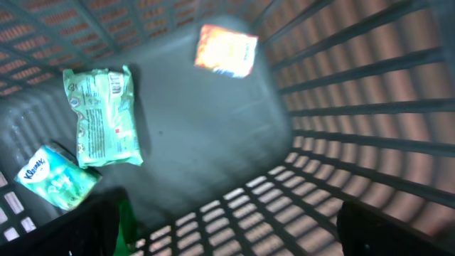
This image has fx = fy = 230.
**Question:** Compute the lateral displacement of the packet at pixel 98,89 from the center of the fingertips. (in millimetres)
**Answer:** left 153mm

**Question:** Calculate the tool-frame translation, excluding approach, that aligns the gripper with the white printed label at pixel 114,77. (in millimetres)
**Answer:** left 136mm, then up 7mm

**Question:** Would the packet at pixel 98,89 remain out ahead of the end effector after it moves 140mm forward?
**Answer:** yes

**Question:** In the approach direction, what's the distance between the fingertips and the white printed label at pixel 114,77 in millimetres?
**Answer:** about 202mm

